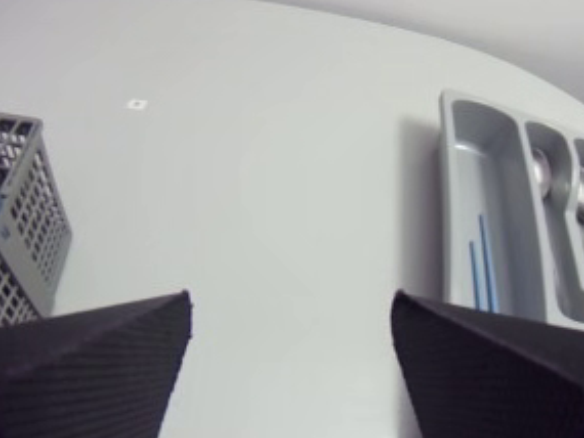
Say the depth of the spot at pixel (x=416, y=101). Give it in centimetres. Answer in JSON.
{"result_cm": 51.3}
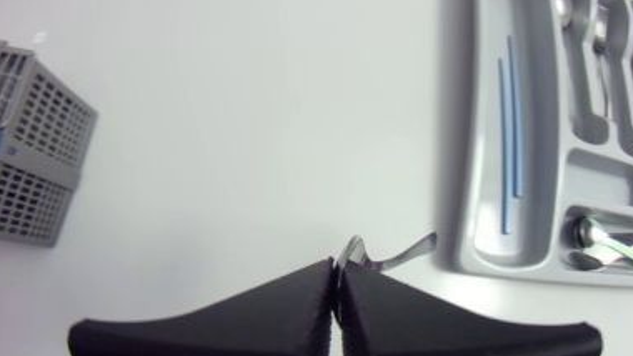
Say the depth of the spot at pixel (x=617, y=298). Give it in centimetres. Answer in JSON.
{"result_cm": 28.6}
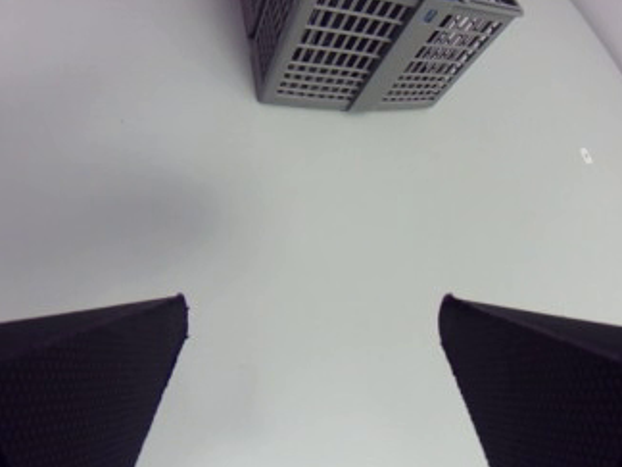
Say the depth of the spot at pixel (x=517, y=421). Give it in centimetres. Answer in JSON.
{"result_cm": 7.5}
